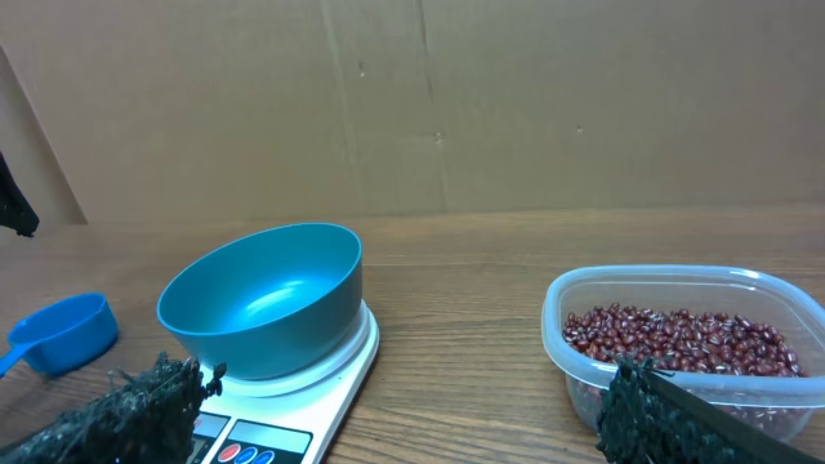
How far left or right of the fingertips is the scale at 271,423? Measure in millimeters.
Maybe 101 mm to the left.
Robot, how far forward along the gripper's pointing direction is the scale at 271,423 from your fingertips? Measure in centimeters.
14.6 cm forward.
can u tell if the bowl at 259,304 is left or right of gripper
Confirmed: left.
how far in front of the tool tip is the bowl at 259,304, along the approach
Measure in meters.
I'd say 0.270 m.
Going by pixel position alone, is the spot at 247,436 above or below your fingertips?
In the photo, the spot at 247,436 is below the fingertips.
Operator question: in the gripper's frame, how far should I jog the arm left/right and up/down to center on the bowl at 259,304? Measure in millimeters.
You'd move 148 mm to the left and 166 mm down.
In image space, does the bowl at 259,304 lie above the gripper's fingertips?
Yes.
